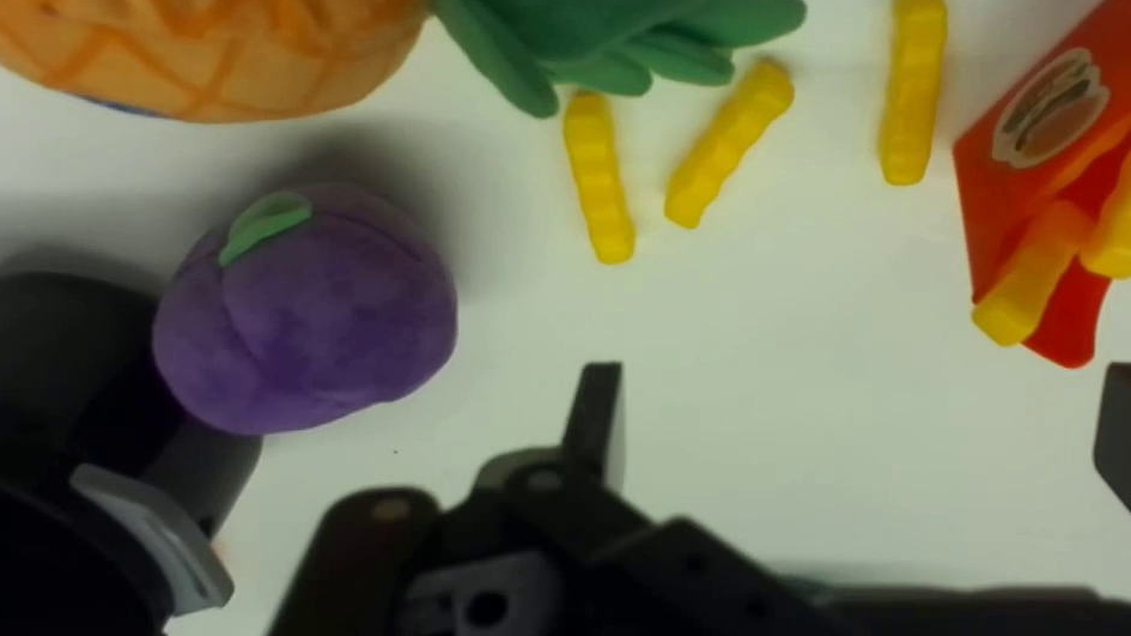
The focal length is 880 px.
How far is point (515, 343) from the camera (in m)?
0.31
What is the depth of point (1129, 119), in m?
0.19
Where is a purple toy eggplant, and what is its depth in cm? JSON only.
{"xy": [305, 322], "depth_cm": 22.8}
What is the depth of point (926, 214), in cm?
26.9
